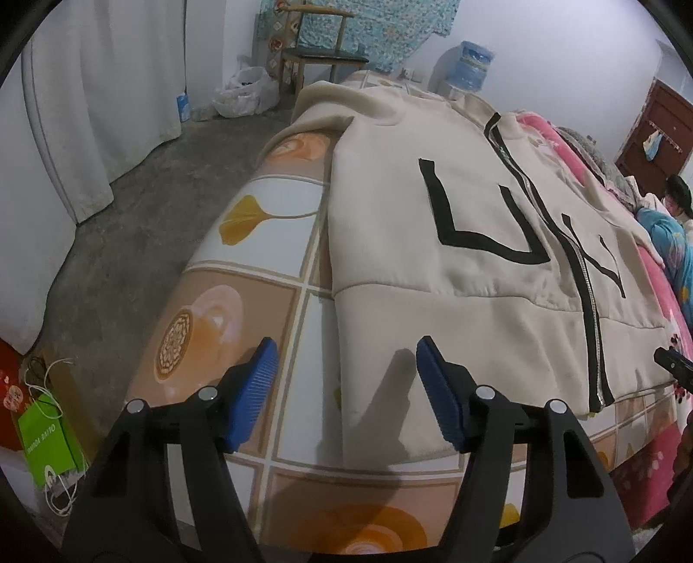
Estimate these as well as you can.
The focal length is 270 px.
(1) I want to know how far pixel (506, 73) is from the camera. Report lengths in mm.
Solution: Around 1283 millimetres.
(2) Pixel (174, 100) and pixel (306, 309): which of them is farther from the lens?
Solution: The more distant is pixel (174, 100).
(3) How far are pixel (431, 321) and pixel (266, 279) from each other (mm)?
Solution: Somewhere around 93 millimetres.
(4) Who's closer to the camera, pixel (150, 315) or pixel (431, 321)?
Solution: Going with pixel (431, 321).
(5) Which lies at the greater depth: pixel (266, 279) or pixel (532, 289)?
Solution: Pixel (532, 289) lies farther out.
